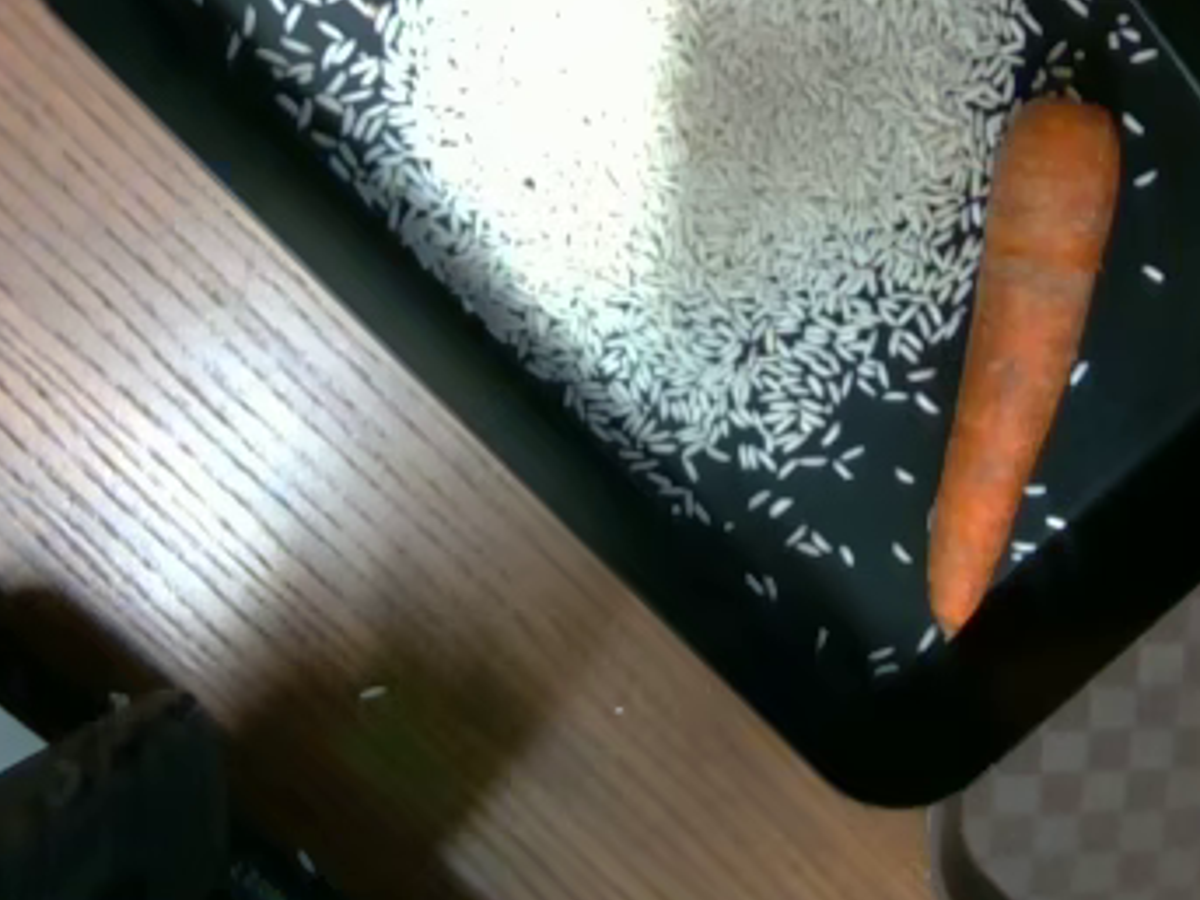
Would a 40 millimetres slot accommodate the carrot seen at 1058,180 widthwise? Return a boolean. true
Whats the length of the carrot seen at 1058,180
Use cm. 13.1 centimetres
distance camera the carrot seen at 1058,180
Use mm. 249 millimetres
